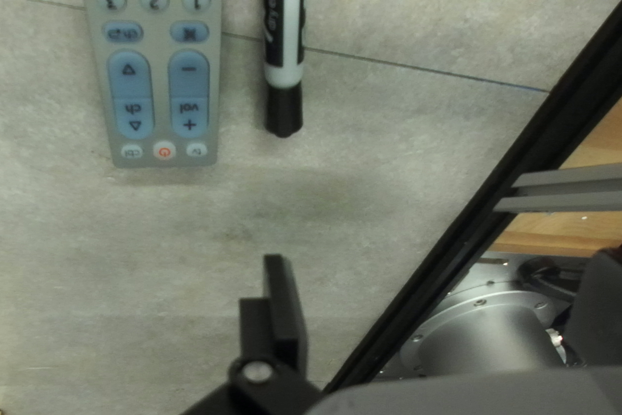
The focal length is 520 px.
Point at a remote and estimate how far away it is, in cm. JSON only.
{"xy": [159, 97], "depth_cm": 20.6}
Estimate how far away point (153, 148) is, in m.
0.227
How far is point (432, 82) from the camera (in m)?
0.241
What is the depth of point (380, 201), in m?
0.299
